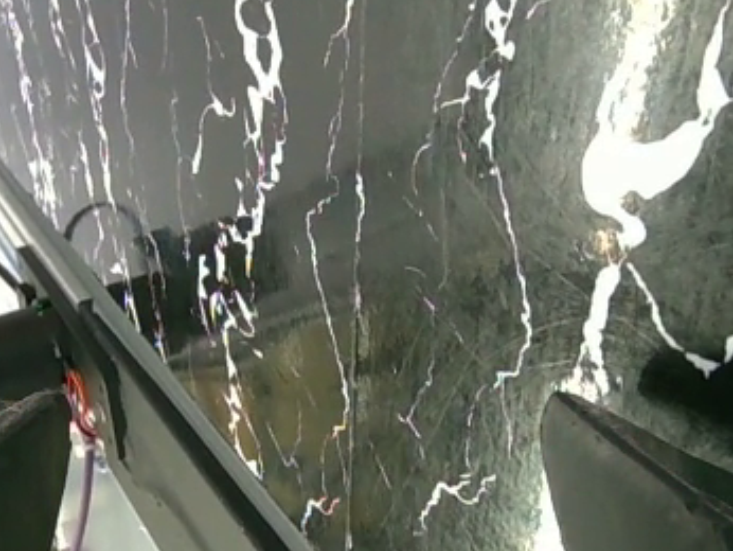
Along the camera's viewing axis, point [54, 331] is 54 cm out.
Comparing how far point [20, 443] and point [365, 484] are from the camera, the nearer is point [20, 443].
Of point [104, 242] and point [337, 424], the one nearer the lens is point [337, 424].
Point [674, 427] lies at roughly 14 cm from the camera.
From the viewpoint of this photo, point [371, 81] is 19 cm away.
